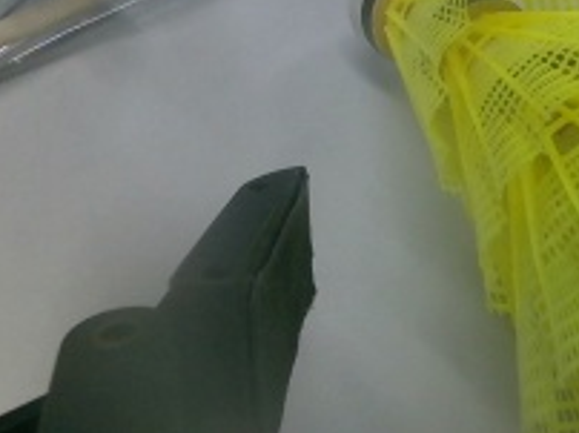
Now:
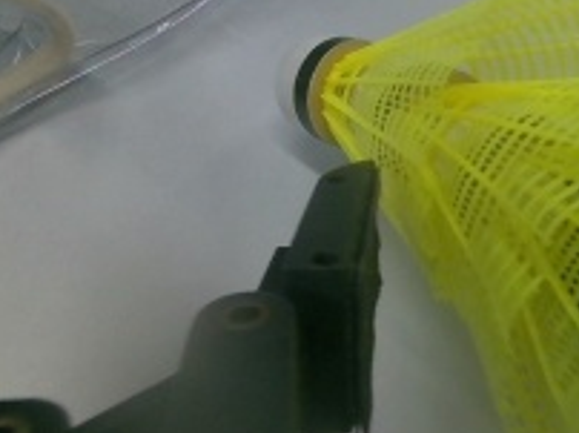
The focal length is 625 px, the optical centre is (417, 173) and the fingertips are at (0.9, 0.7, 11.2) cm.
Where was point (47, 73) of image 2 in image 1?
[81, 8]
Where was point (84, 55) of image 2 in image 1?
out of view
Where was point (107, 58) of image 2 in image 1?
out of view
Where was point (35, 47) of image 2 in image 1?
out of view
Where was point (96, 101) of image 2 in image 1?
[125, 37]
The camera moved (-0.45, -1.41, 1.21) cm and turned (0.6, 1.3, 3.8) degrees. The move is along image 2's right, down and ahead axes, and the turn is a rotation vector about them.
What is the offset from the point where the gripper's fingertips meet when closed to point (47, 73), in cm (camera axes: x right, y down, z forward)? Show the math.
In image 1: (81, 8)
Lens distortion: small
Without the rotation = (81, 8) rotated by (-0.6, -1.3, -3.8) degrees = (53, 36)
Shift in y = 36 - 73 = -37 px
Pixels from centre = 36 - 173 = -137 px
Depth = (focal length * move down - pixels from centre * move ahead) / shift = (625 * (-1.41) - (-137) * 1.21) / (-37) = (-881.25 - (-165.77)) / (-37) = -715.48 / (-37) = 19.3 cm
Right of the camera = (x - centre x) * depth / focal length = (47 - 417) * 19.3 / 625 = -11.4 cm
Down from the camera = (y - centre y) * depth / focal length = (73 - 173) * 19.3 / 625 = -3.1 cm
Offset = (right, down, depth) - fingertips = (-11.4, -3.1, 19.3) - (0.9, 0.7, 11.2) = (-12.3, -3.8, 8.1) cm
Is that point where the fingertips would close? no
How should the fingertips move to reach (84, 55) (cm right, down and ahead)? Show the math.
In image 1: out of view, so can't triangulate
Depth by eye ~ 19.4 cm
Right of the camera = (x - centre x) * depth / focal length = (84 - 417) * 19.4 / 625 = -10.3 cm
Down from the camera = (y - centre y) * depth / focal length = (55 - 173) * 19.4 / 625 = -3.7 cm
Offset = (right, down, depth) - fingertips = (-10.3, -3.7, 19.4) - (0.9, 0.7, 11.2) = (-11.2, -4.4, 8.2) cm
Is that point where the fingertips would close? no
